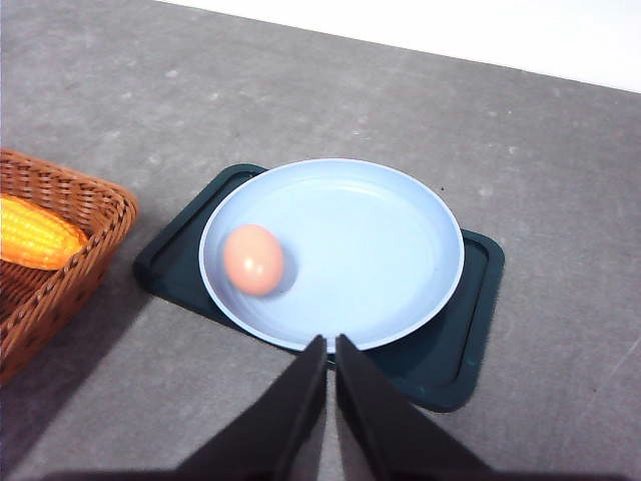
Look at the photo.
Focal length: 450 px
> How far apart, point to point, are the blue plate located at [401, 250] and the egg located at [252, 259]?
approximately 4.8 inches
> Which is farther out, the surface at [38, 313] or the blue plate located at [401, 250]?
the blue plate located at [401, 250]
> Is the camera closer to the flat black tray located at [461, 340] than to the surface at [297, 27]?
yes
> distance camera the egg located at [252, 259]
approximately 12.6 inches
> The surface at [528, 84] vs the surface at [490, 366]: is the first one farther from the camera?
yes
